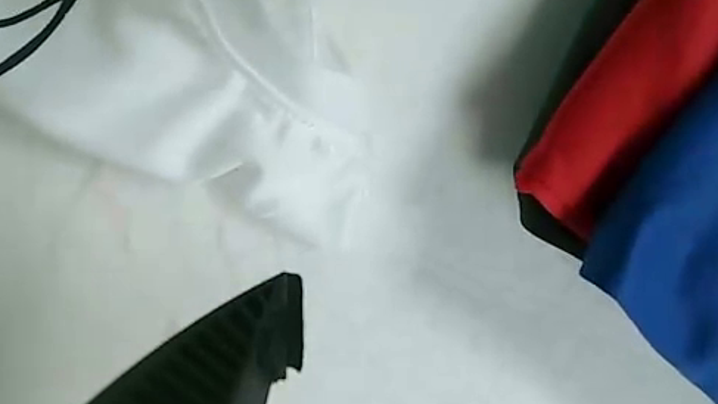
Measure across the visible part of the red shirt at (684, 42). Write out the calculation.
Physical size ≈ 3.1 cm
Opposite edges: (633, 6), (716, 65)
Apparent size = √((716 − 633)² + (65 − 6)²) = 102 px
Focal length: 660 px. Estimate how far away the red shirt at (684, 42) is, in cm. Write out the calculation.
Distance = focal length × physical size ÷ apparent size = 660 × 3.1 ÷ 102 = 20.1 cm
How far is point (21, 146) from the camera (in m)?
0.241
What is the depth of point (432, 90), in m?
0.246
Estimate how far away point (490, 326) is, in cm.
26.3
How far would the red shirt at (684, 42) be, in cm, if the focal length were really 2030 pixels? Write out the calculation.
Distance = focal length × physical size ÷ apparent size = 2030 × 3.1 ÷ 102 = 61.7 cm
